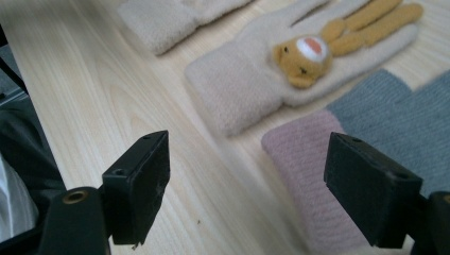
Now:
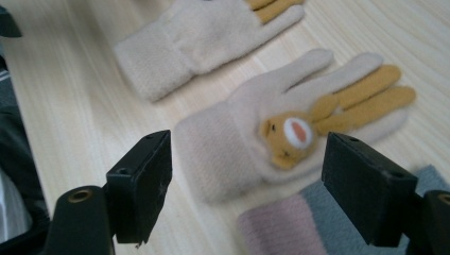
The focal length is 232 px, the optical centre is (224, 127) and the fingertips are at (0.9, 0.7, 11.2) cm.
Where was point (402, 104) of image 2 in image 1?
[411, 19]
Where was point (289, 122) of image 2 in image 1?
[301, 39]
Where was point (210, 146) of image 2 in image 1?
[224, 76]
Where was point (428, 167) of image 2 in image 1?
out of view
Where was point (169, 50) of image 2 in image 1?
[171, 4]
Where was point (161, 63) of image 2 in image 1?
[165, 15]
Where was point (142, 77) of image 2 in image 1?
[147, 28]
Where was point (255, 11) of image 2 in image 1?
out of view
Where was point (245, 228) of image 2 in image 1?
[273, 142]
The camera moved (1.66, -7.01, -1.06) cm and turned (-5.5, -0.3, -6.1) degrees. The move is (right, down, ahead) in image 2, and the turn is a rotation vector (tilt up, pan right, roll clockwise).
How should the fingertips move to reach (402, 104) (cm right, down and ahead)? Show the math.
Same point in image 1: (411, 19)
Lens distortion: small
With the camera's turn undone = (411, 19) rotated by (5.5, 0.3, 6.1) degrees = (434, 12)
Parallax in y = 12 - 104 = -92 px
Pixels from centre = 12 - 127 = -115 px
Depth = (focal length · move down - pixels from centre · move ahead) / parallax = (232 · (-7.01) - (-115) · (-1.06)) / (-92) = (-1626.32 - 121.9) / (-92) = -1748.22 / (-92) = 19.0 cm
Right of the camera ≈ 14.8 cm
Down from the camera ≈ -1.9 cm
From the fingertips = (right, down, depth) - fingertips = (14.8, -1.9, 19.0) - (0.9, 0.7, 11.2) = (13.9, -2.6, 7.8) cm
Would the fingertips close on that exact spot? no
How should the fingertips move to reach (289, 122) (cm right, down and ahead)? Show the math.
Same point in image 1: (301, 39)
Lens distortion: small
With the camera's turn undone = (301, 39) rotated by (5.5, 0.3, 6.1) degrees = (316, 22)
Parallax in y = 22 - 122 = -100 px
Pixels from centre = 22 - 127 = -105 px
Depth = (focal length · move down - pixels from centre · move ahead) / parallax = (232 · (-7.01) - (-105) · (-1.06)) / (-100) = (-1626.32 - 111.3) / (-100) = -1737.62 / (-100) = 17.4 cm
Right of the camera = (x - centre x) · depth / focal length = (289 - 224) · 17.4 / 232 = 4.9 cm
Down from the camera = (y - centre y) · depth / focal length = (122 - 127) · 17.4 / 232 = -0.4 cm
From the fingertips = (right, down, depth) - fingertips = (4.9, -0.4, 17.4) - (0.9, 0.7, 11.2) = (4.0, -1.1, 6.2) cm
Would the fingertips close on that exact spot? no
